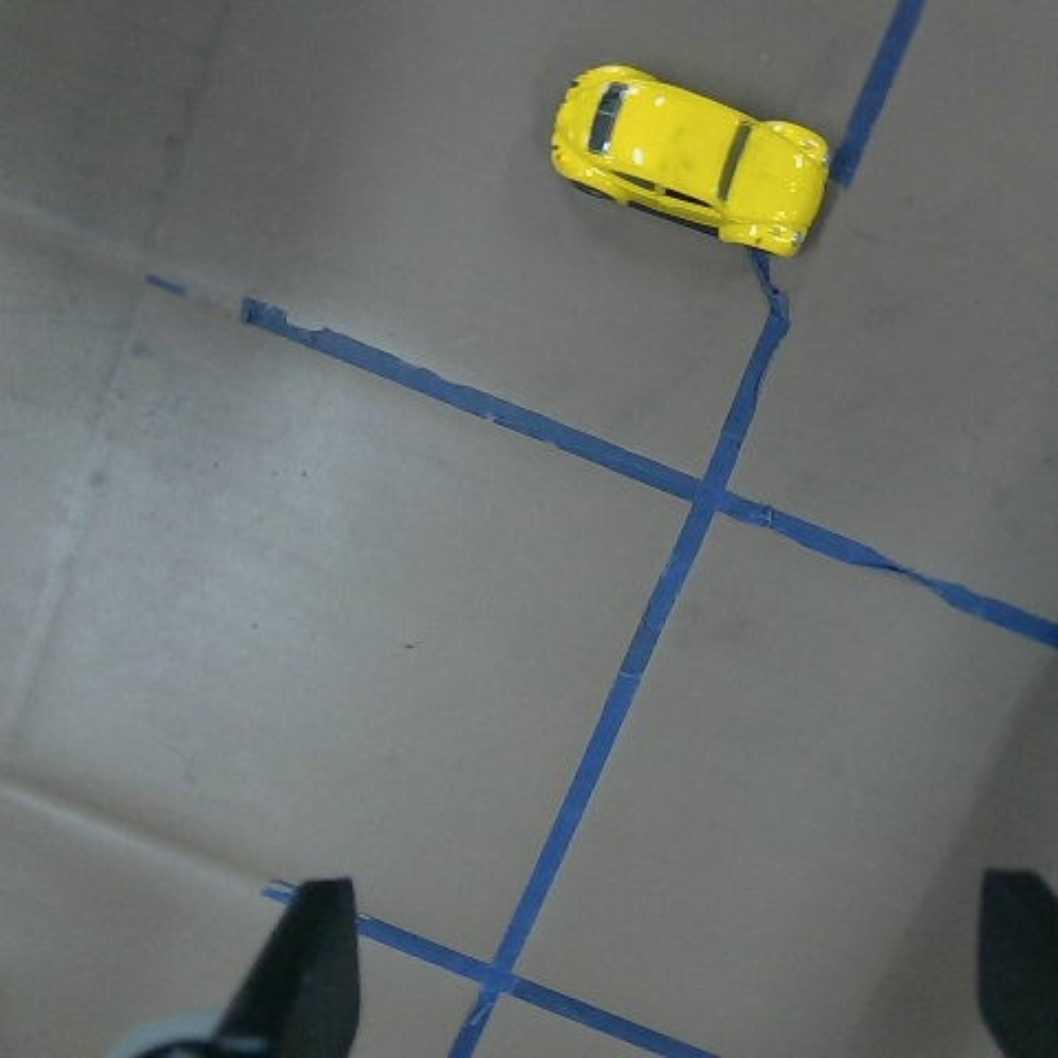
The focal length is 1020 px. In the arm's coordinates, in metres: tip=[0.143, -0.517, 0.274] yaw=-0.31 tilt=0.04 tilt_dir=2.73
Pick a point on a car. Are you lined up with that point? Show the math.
Car: at (649, 144)
Where the gripper would land: (645, 606)
Error right in the image ≈ 0.002 m
Error up in the image ≈ 0.180 m
Image right, in the arm's axes = (cos(yaw), sin(yaw)) = (cos(-0.31), sin(-0.31)) = (0.952, -0.305)
Image up, in the arm's axes = (-sin(yaw), cos(yaw)) = (0.305, 0.952)
Move = error right × image right + error up × image up = 0.002 × (0.952, -0.305) + 0.180 × (0.305, 0.952) = (0.057, 0.171) m
Target = tip + move = (0.143, -0.517) + (0.057, 0.171) = (0.200, -0.346) m
Length of the move = √(0.057² + 0.171²) = 0.180 m
Lined up (within 0.02 m)? 0.180 ≥ 0.02, so no
